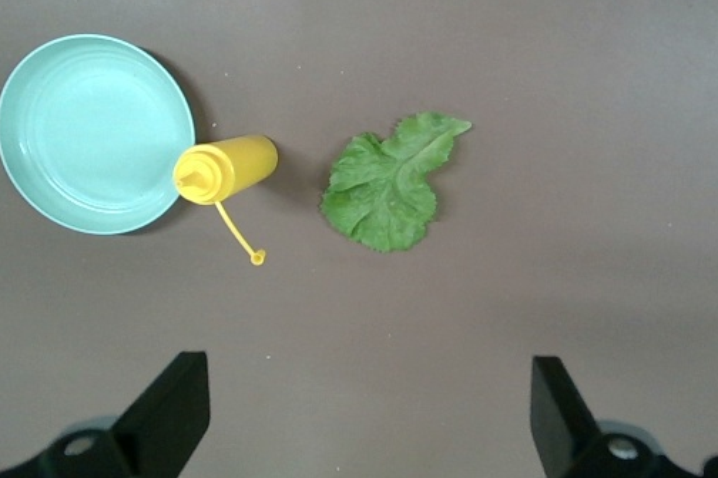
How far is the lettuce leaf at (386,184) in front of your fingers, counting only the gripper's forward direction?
0.39 metres

